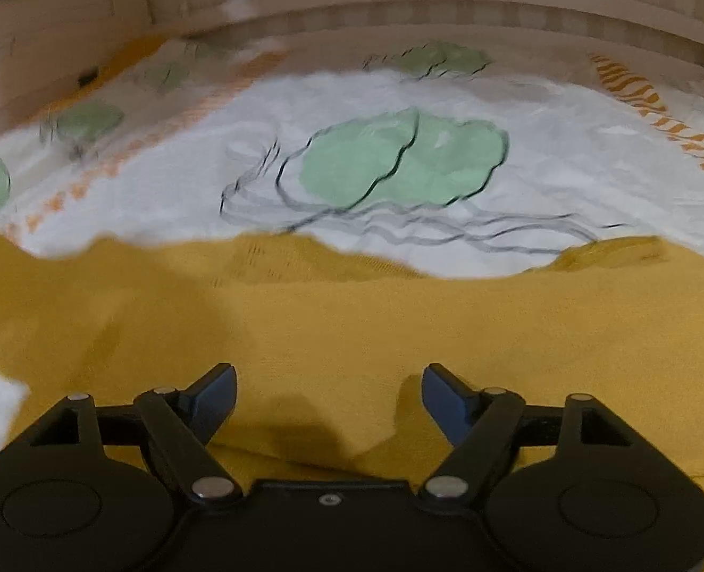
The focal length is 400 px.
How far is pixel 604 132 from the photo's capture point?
1.303ft

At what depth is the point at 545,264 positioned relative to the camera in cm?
21.4

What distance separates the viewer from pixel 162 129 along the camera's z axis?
62.3cm

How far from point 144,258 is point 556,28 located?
113.4cm

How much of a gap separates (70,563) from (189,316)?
19.1 centimetres

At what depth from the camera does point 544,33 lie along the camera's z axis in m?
0.807

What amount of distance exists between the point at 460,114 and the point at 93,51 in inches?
44.03

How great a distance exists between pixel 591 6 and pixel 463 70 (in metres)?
0.526

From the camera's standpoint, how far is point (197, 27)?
100.1 centimetres

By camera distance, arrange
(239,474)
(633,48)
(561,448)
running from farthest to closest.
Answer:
(633,48) → (239,474) → (561,448)

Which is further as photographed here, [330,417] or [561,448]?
[330,417]

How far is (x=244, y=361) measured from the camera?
0.183 metres

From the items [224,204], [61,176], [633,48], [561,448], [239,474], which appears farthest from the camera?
[633,48]

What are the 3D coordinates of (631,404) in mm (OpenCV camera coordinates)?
(117, 49, 130)

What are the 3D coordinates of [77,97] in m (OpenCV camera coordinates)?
(-0.687, -0.477, 0.737)

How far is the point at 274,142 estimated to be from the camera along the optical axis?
48.0 cm

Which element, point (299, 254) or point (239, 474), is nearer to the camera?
point (239, 474)

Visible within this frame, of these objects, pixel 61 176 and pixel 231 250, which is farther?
pixel 61 176

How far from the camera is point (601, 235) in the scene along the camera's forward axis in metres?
0.228

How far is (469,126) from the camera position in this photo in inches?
16.69

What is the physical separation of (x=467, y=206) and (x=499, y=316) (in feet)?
0.409

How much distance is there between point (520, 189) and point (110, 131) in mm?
742

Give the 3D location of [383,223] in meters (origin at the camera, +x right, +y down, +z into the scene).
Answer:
(0.023, -0.044, 0.279)
